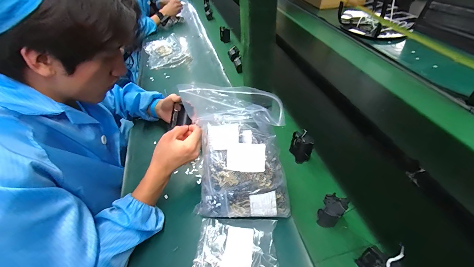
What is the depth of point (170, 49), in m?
1.050
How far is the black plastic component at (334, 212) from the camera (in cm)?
43.2
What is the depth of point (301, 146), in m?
0.541
